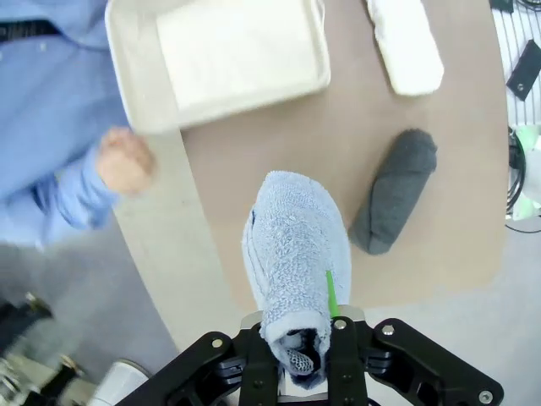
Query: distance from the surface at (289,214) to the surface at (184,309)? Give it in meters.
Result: Straight line: 1.969m.
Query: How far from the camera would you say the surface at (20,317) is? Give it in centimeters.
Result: The camera is 213.3cm from the surface at (20,317).
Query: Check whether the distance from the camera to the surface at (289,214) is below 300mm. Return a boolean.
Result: true
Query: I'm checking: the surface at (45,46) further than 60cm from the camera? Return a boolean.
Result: false
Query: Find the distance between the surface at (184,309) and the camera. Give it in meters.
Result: 1.918m.
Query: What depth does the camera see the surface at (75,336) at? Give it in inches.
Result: Roughly 98.1in.
